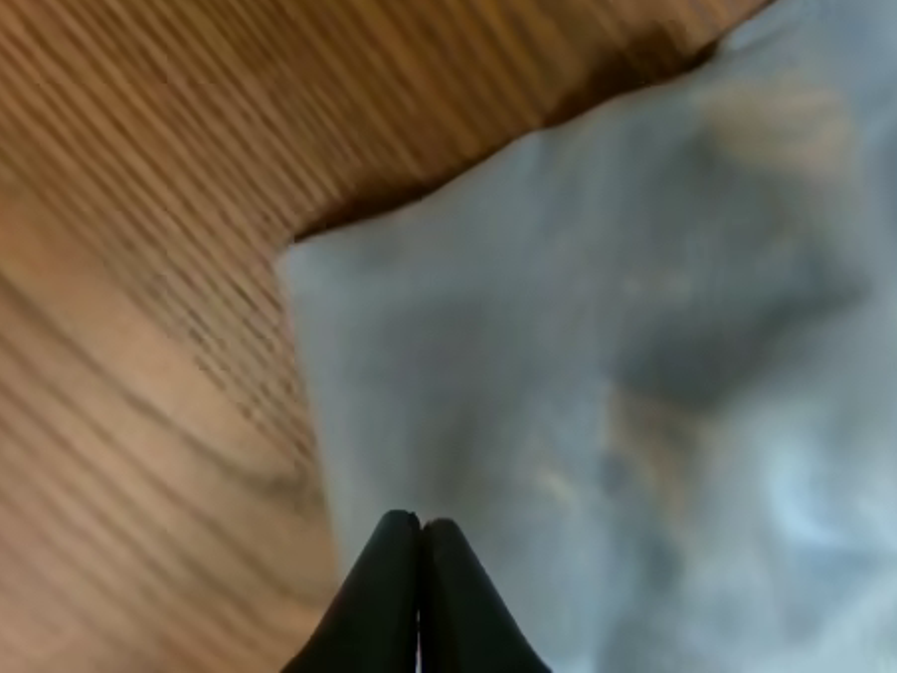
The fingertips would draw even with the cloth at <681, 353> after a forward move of 2.9 centimeters.
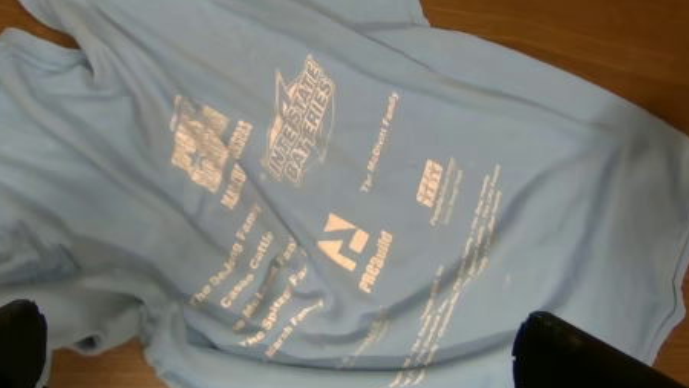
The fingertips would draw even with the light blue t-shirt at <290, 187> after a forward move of 29.9 centimeters.
